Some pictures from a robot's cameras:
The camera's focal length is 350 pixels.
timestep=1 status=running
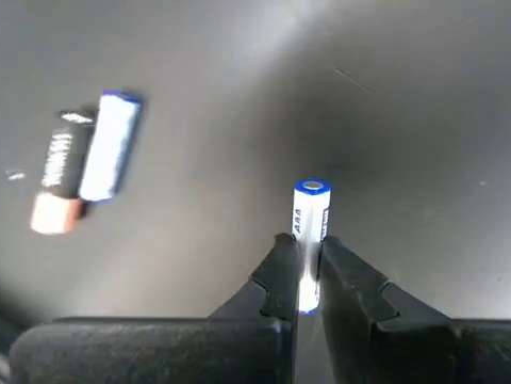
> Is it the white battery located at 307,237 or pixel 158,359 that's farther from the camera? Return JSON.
{"estimate": "white battery located at 307,237"}
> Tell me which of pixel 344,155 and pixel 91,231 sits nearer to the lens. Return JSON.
{"estimate": "pixel 344,155"}
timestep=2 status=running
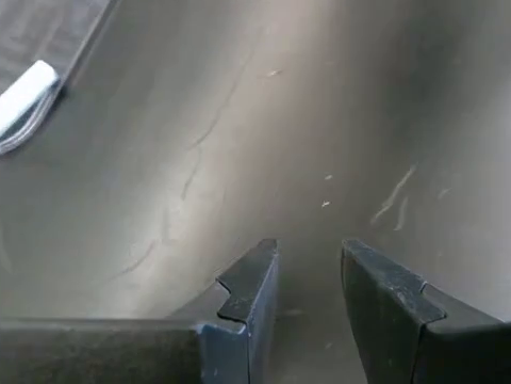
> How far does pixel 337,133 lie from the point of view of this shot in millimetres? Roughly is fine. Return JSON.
{"estimate_mm": 178}
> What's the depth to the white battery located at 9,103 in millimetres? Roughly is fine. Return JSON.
{"estimate_mm": 161}
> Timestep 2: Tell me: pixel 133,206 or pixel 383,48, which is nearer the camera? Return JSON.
{"estimate": "pixel 133,206"}
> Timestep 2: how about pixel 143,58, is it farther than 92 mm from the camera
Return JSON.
{"estimate": true}
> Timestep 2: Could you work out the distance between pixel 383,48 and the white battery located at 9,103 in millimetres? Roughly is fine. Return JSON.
{"estimate_mm": 191}
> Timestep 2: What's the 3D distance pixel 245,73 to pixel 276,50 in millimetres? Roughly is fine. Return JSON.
{"estimate_mm": 23}
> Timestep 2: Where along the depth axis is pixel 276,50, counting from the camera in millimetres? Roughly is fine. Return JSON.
{"estimate_mm": 188}
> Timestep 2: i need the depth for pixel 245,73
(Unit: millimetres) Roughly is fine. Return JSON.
{"estimate_mm": 184}
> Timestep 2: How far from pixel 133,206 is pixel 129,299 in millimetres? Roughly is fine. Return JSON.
{"estimate_mm": 41}
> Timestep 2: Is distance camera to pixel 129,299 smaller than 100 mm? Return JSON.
{"estimate": false}
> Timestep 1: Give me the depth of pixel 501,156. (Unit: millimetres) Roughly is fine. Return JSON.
{"estimate_mm": 128}
